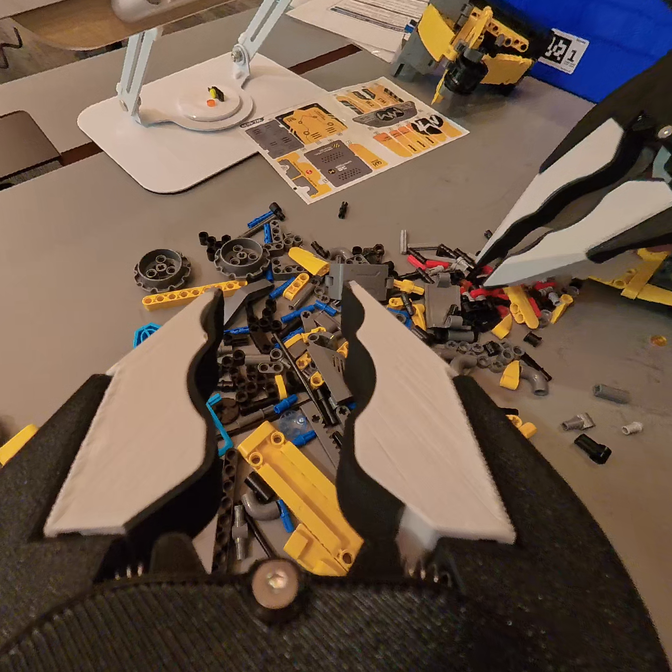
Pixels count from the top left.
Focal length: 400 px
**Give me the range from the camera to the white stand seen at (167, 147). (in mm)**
345

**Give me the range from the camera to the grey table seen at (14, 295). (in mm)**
248

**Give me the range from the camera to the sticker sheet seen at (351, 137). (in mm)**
382

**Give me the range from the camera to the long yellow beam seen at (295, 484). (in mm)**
208

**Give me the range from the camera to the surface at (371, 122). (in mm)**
397

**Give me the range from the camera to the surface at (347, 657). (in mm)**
46

